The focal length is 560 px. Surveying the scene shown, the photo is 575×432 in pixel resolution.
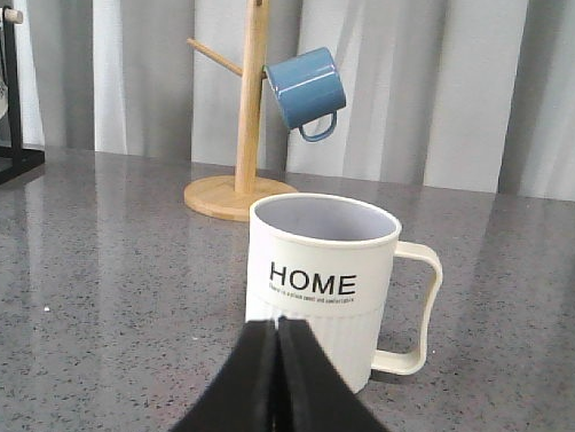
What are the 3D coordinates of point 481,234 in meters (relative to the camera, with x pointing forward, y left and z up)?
(0.596, -0.202, -0.019)

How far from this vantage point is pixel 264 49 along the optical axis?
1.899 feet

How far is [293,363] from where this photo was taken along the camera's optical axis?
9.2cm

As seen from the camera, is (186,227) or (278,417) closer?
(278,417)

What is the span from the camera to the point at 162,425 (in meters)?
0.282

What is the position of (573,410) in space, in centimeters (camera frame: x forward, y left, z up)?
(32.7, -16.3, -11.1)

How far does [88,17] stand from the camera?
0.760 meters

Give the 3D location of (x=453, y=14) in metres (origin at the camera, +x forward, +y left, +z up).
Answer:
(0.689, -0.198, 0.241)

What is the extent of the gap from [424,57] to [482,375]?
1.588 feet

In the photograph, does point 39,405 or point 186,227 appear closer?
point 39,405

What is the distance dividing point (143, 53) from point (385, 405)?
59.1 centimetres

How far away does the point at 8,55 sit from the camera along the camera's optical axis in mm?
609

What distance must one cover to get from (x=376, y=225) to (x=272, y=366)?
24.7 centimetres

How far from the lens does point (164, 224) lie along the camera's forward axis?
1.777ft

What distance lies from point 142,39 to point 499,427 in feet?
2.069

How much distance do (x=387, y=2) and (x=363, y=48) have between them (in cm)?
5.9

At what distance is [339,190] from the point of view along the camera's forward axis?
2.319 feet

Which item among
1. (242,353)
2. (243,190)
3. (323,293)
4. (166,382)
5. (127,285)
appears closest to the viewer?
(242,353)

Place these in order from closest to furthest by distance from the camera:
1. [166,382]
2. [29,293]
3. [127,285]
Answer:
[166,382]
[29,293]
[127,285]

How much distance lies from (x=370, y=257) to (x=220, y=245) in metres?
0.248

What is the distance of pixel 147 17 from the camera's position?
28.93 inches

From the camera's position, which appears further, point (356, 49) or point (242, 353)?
point (356, 49)

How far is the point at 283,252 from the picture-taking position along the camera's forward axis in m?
0.281
